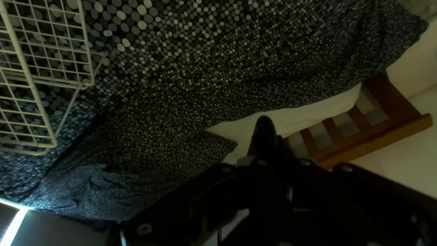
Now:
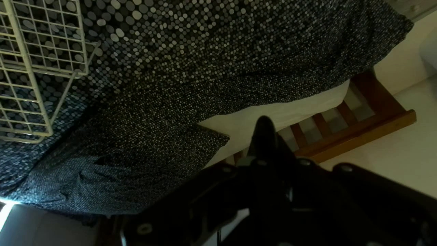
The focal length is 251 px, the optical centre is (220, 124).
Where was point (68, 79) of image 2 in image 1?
[75, 90]
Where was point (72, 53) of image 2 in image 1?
[79, 64]
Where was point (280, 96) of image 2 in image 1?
[288, 102]
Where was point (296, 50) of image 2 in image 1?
[304, 55]
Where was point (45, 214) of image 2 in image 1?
[58, 219]
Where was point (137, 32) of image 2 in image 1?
[143, 42]
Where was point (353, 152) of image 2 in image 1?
[366, 158]
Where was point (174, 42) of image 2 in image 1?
[179, 50]
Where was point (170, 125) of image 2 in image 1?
[176, 133]
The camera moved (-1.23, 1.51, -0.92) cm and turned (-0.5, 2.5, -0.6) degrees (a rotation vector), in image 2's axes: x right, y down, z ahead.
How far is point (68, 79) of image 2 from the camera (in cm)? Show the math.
Match in image 1: (75, 90)
Lens distortion: small
Without the rotation = (75, 90) rotated by (0.5, -2.5, 0.6) degrees = (60, 85)
Parallax in x = 60 - 68 = -8 px, too small to triangulate
Depth by eye ≈ 72.5 cm
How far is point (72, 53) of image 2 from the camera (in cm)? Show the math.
Match in image 1: (79, 64)
Lens distortion: small
Without the rotation = (79, 64) rotated by (0.5, -2.5, 0.6) degrees = (65, 59)
Parallax in x = 65 - 72 = -7 px, too small to triangulate
Depth by eye ≈ 68.9 cm
